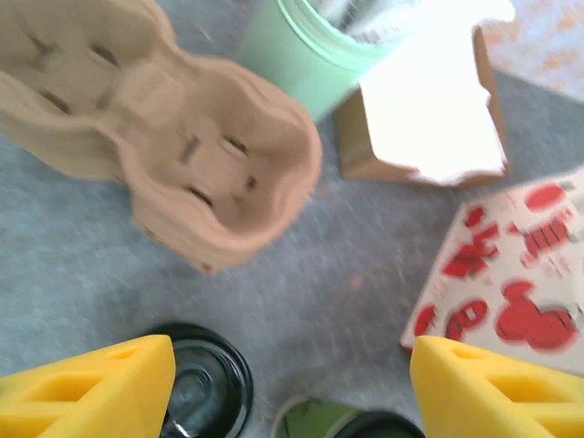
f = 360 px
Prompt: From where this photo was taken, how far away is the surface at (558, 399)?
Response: 0.063 metres

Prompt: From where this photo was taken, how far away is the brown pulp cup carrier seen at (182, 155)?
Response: 0.239 metres

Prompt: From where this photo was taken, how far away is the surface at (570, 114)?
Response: 0.634 metres

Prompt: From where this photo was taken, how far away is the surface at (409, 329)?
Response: 0.385 metres

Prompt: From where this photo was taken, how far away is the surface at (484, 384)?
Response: 0.066 metres

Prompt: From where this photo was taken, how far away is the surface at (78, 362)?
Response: 0.074 metres

